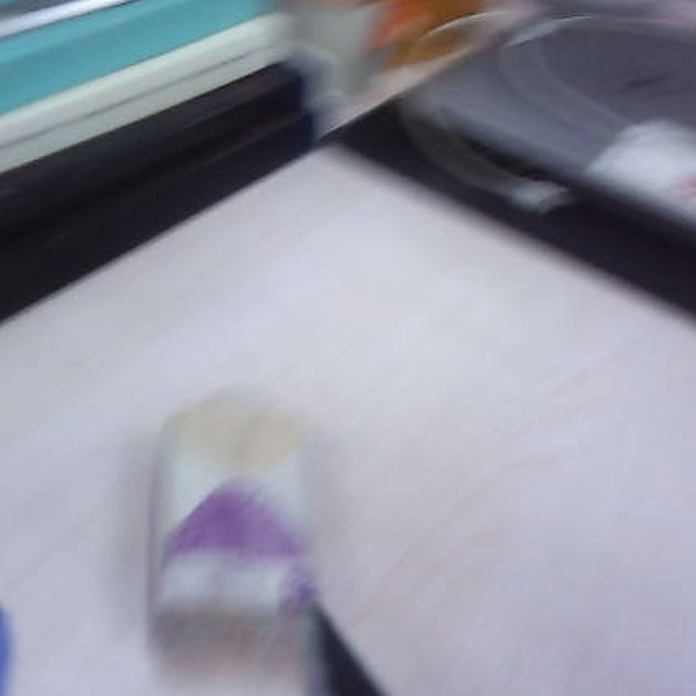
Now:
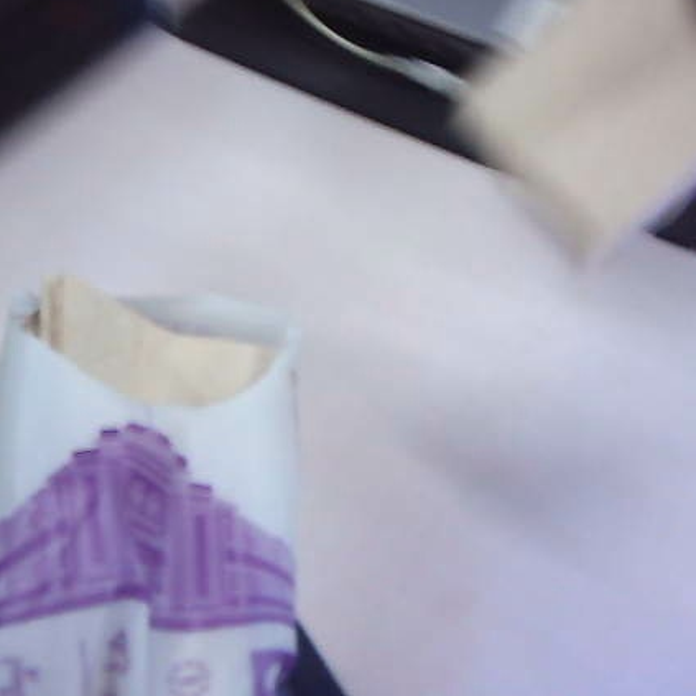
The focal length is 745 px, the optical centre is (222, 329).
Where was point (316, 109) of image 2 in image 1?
[451, 204]
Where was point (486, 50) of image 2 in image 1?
[594, 172]
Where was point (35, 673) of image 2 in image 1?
moved
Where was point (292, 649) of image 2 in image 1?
on the gripper
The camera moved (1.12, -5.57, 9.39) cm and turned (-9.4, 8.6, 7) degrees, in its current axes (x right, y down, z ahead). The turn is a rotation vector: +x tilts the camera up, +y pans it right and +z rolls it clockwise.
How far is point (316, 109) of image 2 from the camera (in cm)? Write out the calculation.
In image 1: (451, 204)
Lens distortion: small
Corrected for the turn = (451, 204) rotated by (9.4, -8.6, -7) degrees = (316, 59)
Shift in y = 59 - 109 = -50 px
Pixels from centre = 59 - 329 = -270 px
Depth = (focal length × move down - pixels from centre × move ahead) / shift = (745 × (-5.57) - (-270) × 9.39) / (-50) = (-4149.65 - (-2535.3)) / (-50) = -1614.35 / (-50) = 32.3 cm
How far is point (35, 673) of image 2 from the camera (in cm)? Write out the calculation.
In image 1: it moved, so can't triangulate
Depth by eye ≈ 7.7 cm
